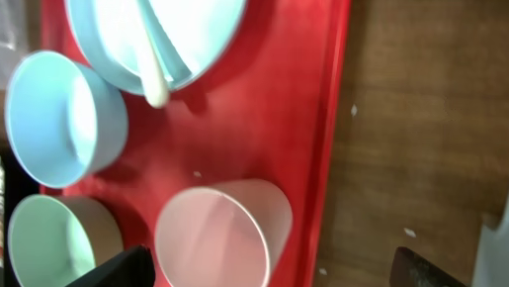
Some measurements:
For avoiding the red tray near x=242, y=126, which lateral direction is correct for the gripper?
Answer: right
Moving forward 200 millimeters, would the gripper's fingertips go farther than the red tray near x=242, y=126?
Answer: yes
